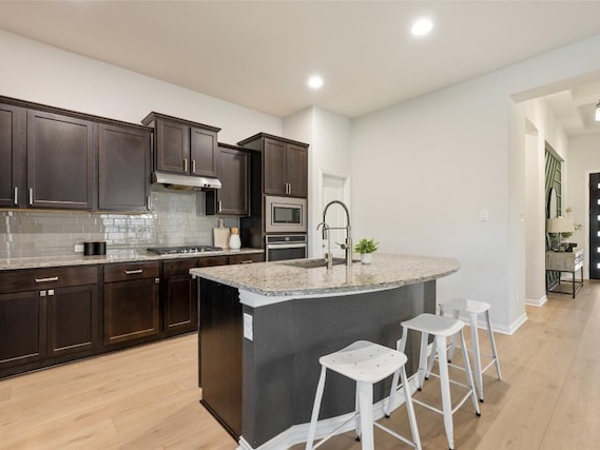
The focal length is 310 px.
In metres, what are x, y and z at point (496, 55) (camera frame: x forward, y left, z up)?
(3.29, -2.04, 1.77)

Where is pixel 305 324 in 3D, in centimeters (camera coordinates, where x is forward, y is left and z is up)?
(176, -3, -56)

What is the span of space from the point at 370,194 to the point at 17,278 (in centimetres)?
428

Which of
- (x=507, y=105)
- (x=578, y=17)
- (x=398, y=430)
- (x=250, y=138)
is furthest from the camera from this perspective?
(x=250, y=138)

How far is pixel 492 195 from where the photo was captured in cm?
362

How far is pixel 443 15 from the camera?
8.69 ft

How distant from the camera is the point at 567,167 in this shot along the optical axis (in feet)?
23.1

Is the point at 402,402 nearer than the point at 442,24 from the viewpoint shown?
Yes

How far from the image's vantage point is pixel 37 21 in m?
2.67

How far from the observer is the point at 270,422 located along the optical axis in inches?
64.1

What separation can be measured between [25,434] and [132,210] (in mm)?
2019

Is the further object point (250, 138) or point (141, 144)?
point (250, 138)

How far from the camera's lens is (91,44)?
3019mm

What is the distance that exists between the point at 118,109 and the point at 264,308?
3.17 meters

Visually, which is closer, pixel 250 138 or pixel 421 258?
pixel 421 258

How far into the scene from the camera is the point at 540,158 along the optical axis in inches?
185

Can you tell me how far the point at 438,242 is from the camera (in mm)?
4096

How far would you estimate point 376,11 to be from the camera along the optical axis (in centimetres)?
260

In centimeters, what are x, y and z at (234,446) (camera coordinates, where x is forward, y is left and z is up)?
(172, 36, -123)

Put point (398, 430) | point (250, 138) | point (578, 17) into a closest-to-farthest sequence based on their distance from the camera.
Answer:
point (398, 430) → point (578, 17) → point (250, 138)

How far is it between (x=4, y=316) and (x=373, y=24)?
389cm

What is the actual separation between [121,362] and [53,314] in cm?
70

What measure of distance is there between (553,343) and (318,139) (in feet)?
12.2
